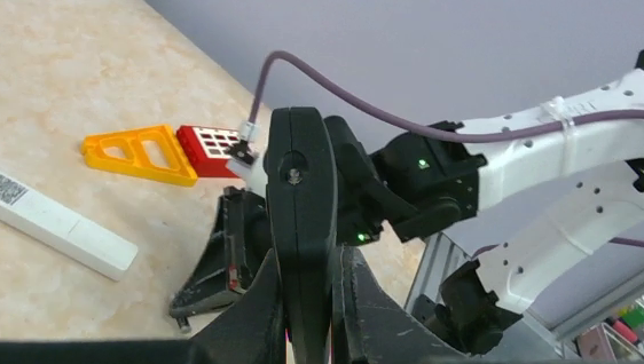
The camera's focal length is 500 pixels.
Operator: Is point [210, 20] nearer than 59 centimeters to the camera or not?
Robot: no
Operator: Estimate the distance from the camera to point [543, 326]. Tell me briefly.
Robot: About 90.7 centimeters.
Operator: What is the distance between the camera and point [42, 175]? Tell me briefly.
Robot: Looks like 50.1 centimeters.
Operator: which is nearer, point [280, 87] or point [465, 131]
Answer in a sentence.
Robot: Point [465, 131] is nearer the lens.
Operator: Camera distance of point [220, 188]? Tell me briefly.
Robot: About 64.9 centimeters from the camera.
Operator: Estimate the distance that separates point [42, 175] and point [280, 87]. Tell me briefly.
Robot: Best guess: 49.3 centimeters.
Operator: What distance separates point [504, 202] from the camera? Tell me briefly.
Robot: Close to 86.5 centimeters.
